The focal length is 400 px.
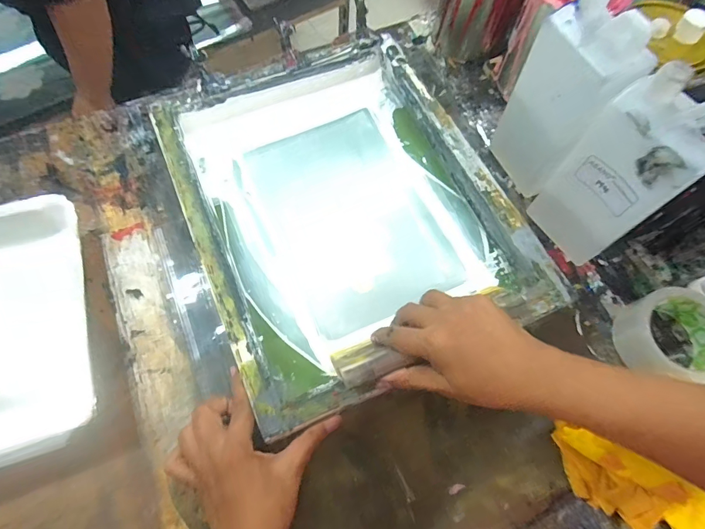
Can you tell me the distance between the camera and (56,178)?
1.759 ft

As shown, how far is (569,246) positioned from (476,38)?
0.334 metres

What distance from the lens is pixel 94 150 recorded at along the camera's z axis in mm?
552

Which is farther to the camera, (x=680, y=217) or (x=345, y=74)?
(x=345, y=74)

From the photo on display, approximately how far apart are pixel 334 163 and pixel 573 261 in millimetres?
325

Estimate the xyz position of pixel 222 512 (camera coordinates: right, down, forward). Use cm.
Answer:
(-11.2, 21.3, 34.7)

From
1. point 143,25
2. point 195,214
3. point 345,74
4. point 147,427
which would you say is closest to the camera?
point 147,427

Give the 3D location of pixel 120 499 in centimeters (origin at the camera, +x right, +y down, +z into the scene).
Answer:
(-22.6, 22.8, 39.3)

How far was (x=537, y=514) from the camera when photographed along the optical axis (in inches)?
15.42

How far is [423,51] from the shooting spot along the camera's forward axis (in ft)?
2.070

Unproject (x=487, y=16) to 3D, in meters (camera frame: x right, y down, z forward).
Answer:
(0.186, -0.341, 0.555)

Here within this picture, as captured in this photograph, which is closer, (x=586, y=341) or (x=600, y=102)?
(x=600, y=102)

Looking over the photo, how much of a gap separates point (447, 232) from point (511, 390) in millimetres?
227

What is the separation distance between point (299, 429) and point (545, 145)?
0.404 m

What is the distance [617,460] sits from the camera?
37.7cm

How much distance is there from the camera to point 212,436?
0.373 m

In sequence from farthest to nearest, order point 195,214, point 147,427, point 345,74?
point 345,74, point 195,214, point 147,427

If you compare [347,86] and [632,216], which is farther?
[347,86]

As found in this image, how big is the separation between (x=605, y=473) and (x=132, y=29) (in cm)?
88.3

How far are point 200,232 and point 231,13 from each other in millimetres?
964

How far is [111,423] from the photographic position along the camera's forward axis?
417 millimetres

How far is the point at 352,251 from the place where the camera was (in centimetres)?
49.8

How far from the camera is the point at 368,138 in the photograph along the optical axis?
56.2cm
